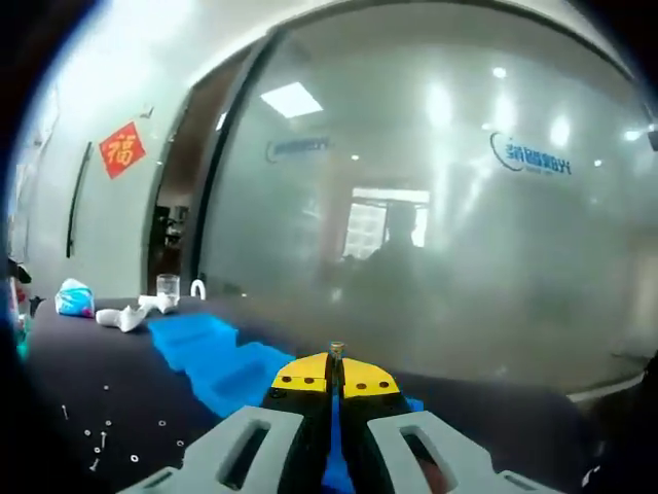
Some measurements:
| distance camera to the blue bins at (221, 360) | 28 cm. |
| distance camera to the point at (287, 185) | 58 cm. |
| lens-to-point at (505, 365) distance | 34 cm. |
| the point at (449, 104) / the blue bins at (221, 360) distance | 72 cm. |
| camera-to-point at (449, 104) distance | 40 cm. |
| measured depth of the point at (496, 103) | 35 cm. |
